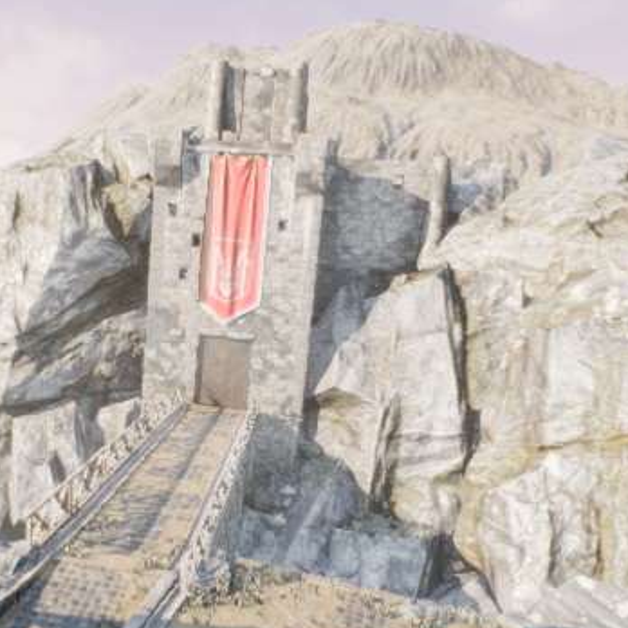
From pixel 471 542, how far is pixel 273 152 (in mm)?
20932

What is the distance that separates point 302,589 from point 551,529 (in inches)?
493

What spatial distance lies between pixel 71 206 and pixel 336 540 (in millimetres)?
22923

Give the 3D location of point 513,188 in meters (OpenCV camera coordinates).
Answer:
(10.64, -6.78, 34.91)

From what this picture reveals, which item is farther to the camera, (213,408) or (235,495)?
(213,408)

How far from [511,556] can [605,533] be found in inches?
132

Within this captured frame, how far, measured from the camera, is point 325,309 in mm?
34362

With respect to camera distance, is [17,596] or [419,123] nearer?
[17,596]

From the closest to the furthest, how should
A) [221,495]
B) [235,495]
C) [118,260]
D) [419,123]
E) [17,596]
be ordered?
[17,596], [221,495], [235,495], [118,260], [419,123]

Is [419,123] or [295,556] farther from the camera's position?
[419,123]

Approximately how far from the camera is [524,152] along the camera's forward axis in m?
66.3

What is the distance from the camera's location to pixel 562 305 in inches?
1108

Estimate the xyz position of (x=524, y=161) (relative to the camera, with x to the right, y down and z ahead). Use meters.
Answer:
(20.68, -15.25, 64.76)

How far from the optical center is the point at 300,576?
14.6 meters

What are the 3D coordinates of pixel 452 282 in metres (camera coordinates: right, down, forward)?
(6.94, -1.54, 32.16)

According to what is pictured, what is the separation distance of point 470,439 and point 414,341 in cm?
561

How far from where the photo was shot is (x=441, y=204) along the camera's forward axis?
110 feet

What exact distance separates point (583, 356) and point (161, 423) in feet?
60.2

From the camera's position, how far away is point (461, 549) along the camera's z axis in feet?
86.6

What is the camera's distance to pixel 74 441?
30169mm

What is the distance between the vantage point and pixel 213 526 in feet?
52.8

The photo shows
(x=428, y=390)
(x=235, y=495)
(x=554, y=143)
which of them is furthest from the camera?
(x=554, y=143)

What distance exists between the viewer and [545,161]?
65171 millimetres
